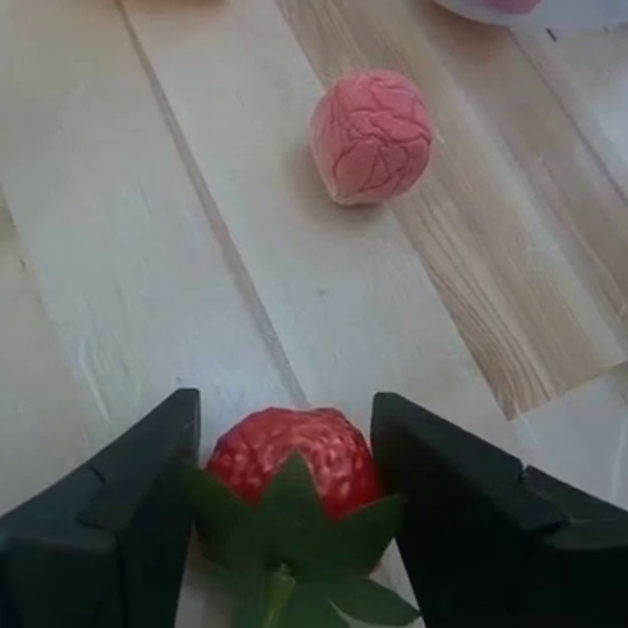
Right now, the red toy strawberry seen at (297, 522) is 3 cm from the gripper tips.
